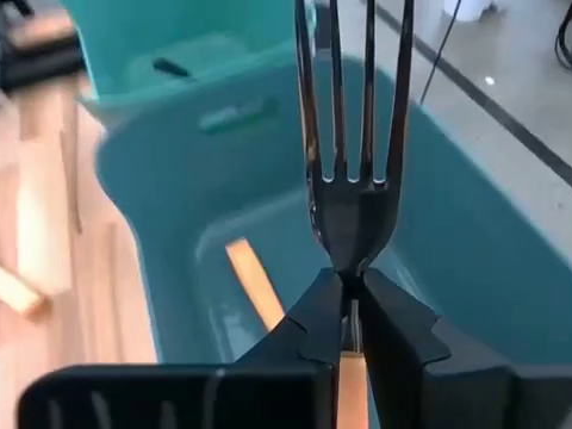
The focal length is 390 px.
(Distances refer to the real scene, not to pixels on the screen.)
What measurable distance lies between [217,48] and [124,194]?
30.9 cm

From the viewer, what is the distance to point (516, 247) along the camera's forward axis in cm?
18.2

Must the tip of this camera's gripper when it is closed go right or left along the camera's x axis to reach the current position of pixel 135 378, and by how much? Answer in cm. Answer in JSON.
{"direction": "left", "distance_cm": 3.3}

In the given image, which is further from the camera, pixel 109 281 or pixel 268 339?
pixel 109 281

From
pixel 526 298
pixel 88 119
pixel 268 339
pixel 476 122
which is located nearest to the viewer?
pixel 268 339

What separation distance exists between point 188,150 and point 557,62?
2.054 m

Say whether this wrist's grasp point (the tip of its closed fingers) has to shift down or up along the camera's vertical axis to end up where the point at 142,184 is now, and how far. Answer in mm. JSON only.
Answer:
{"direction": "up", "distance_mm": 38}

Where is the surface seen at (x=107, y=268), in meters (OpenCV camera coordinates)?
(-0.144, 0.044, 0.327)

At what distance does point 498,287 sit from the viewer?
0.661ft

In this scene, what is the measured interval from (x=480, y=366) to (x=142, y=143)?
239 mm

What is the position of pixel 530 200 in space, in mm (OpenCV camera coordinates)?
(857, -48, 1284)

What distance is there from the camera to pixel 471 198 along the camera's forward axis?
0.204m

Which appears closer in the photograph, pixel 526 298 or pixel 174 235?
pixel 526 298

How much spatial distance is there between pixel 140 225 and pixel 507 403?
242mm

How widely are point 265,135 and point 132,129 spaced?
0.295 ft

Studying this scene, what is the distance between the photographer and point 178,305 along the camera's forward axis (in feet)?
0.831

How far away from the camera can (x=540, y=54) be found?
1749 millimetres

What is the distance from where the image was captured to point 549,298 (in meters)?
0.169

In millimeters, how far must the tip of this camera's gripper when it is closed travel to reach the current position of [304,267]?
193

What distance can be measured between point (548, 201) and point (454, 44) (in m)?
1.008

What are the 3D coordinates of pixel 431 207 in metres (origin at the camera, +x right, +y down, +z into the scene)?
(0.094, -0.004, 0.241)

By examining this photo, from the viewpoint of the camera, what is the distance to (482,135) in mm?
1491

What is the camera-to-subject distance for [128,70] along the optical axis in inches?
18.49

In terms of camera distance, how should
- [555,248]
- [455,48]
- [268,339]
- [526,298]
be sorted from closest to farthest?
[268,339], [555,248], [526,298], [455,48]

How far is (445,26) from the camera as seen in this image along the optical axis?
1.980 m

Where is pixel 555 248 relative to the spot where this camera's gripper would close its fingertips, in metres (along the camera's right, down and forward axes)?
(0.099, -0.004, 0.052)

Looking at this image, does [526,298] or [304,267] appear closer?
[526,298]
